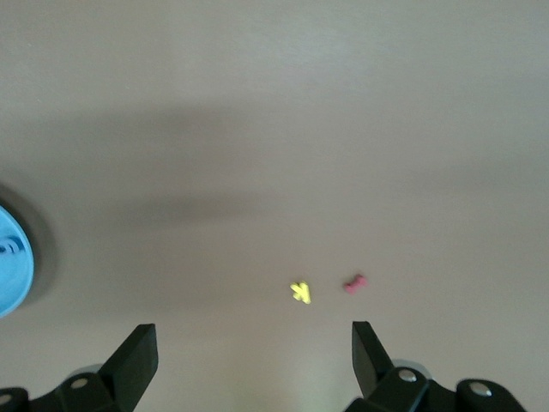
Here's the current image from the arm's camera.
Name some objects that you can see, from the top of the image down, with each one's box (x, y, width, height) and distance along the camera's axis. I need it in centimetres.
- blue plastic lid: [0, 207, 34, 111]; 42.7 cm
- pink plastic piece: [344, 275, 24, 19]; 49.3 cm
- yellow plastic piece: [290, 282, 21, 22]; 49.0 cm

